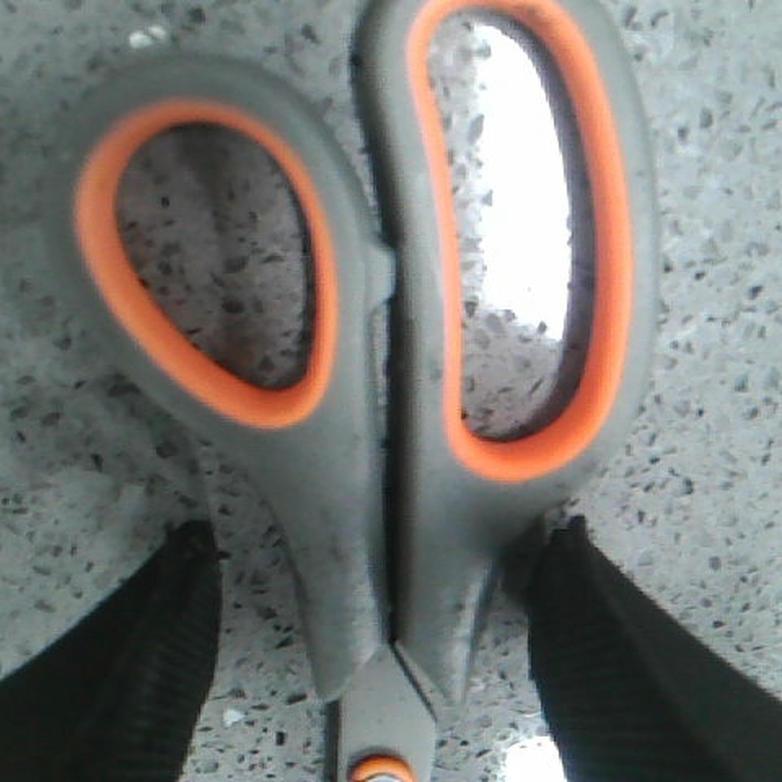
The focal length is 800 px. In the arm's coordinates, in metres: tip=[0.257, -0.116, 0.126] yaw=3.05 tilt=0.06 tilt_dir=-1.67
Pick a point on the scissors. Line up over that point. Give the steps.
Scissors: pixel (401, 530)
Going straight down, the gripper lands at: (376, 586)
Offset right in the image ≈ 0.003 m
Offset up in the image ≈ 0.008 m
Image right, in the arm's axes = (cos(yaw), sin(yaw)) = (cos(3.05), sin(3.05)) = (-0.996, 0.091)
Image up, in the arm's axes = (-sin(yaw), cos(yaw)) = (-0.091, -0.996)
Move = offset right × image right + offset up × image up = 0.003 × (-0.996, 0.091) + 0.008 × (-0.091, -0.996) = (-0.004, -0.008) m
New position = tip + move = (0.257, -0.116) + (-0.004, -0.008) = (0.253, -0.124) m
Length of the move = √((-0.004)² + (-0.008)²) = 0.009 m
Lined up to begin with (within 0.02 m)? 0.009 < 0.02, so yes
